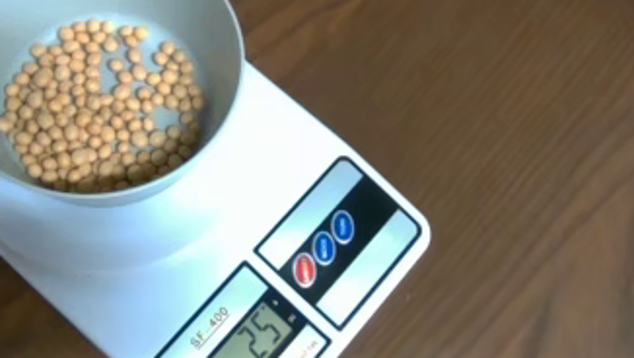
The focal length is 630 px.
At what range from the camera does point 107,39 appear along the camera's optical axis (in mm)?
293

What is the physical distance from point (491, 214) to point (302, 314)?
0.12 m

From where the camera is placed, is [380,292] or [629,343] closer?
[380,292]

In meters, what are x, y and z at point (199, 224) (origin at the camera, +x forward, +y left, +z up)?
(0.270, 0.051, -0.020)

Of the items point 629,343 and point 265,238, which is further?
point 629,343

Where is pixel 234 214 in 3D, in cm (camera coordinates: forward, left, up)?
(29.7, 3.9, -1.7)

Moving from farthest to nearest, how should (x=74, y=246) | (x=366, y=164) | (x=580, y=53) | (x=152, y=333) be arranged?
(x=580, y=53), (x=366, y=164), (x=152, y=333), (x=74, y=246)

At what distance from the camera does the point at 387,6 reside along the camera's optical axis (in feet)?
1.26

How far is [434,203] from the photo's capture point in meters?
0.34

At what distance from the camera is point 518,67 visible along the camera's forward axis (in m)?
0.39

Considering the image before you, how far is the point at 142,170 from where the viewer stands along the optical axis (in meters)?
0.27

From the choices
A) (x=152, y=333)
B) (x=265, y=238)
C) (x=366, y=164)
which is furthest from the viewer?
(x=366, y=164)

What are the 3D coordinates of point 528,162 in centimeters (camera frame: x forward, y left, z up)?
(36.4, -11.3, 0.8)

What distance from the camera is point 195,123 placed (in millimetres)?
288

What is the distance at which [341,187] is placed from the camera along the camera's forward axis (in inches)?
12.39

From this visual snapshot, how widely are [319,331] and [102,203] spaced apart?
119 millimetres

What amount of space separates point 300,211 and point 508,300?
0.12 m

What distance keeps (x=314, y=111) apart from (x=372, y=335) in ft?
0.40

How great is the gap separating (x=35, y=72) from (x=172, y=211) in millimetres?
99

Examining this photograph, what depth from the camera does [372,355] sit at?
30.7cm

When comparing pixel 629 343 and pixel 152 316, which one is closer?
pixel 152 316

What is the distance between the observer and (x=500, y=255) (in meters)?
0.34

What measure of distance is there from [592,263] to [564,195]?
0.04 m
